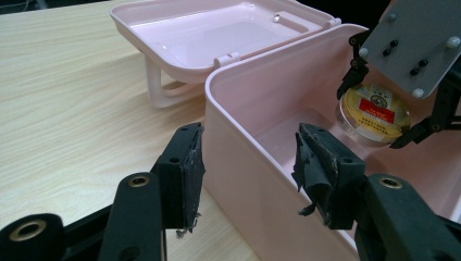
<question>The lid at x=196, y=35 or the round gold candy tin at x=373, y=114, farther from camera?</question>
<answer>the lid</answer>
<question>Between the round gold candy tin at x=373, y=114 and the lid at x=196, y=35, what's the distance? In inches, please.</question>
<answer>8.4 inches</answer>
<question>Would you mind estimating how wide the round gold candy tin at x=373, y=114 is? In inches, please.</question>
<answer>2.6 inches</answer>
